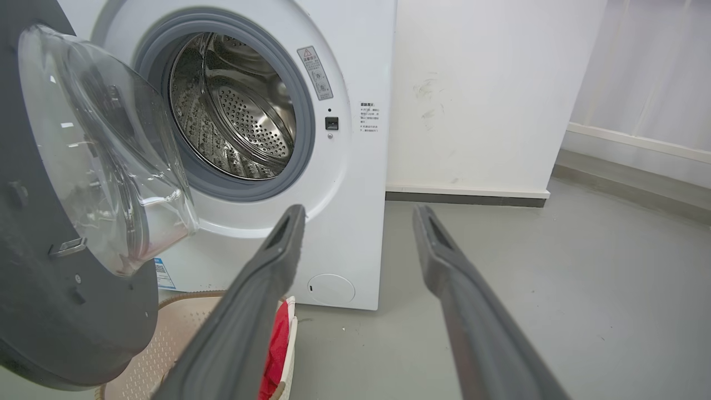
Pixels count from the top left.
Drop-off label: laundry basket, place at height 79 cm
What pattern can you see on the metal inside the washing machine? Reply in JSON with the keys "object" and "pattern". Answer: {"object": "washing machine drum", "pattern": "small round holes"}
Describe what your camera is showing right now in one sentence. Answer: A white front-loading washing machine stands with its door open on a grey floor, with a basket holding something red below it and two grey gripper fingers in the foreground.
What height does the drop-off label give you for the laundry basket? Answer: 79 cm
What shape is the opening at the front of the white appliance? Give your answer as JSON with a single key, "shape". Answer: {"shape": "round"}
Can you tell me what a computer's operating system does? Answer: It manages the computer's hardware and lets other programs run on it.
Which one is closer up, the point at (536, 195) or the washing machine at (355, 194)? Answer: washing machine at (355, 194)
